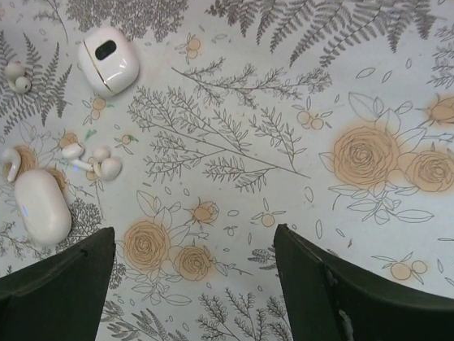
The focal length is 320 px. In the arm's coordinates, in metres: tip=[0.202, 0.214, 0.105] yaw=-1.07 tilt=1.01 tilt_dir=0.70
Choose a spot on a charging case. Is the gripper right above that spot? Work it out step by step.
Charging case: pixel (108, 59)
Spot straight below the gripper: (233, 232)
Gap right in the image ~ -0.091 m
Gap up in the image ~ 0.133 m
Image right, in the arm's axes = (cos(yaw), sin(yaw)) = (cos(-1.07), sin(-1.07)) = (0.480, -0.877)
Image up, in the arm's axes = (-sin(yaw), cos(yaw)) = (0.877, 0.480)
Move = gap right * image right + gap up * image up = -0.091 * (0.480, -0.877) + 0.133 * (0.877, 0.480) = (0.073, 0.144) m
New position = tip + move = (0.202, 0.214) + (0.073, 0.144) = (0.275, 0.358) m
Distance to move = sqrt(0.073**2 + 0.144**2) = 0.161 m
Lined up (within 0.02 m)? 0.161 >= 0.02, so no
